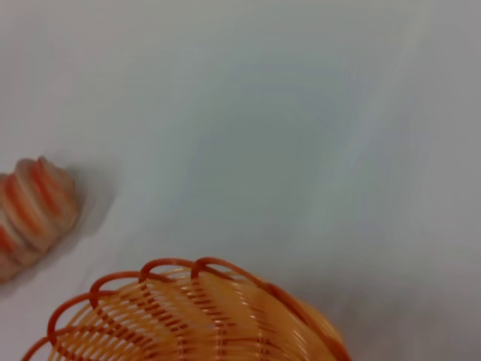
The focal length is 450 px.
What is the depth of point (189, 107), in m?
0.327
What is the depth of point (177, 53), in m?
0.356
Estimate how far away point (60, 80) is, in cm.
39.2
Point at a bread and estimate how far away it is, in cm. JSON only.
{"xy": [34, 207], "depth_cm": 29.1}
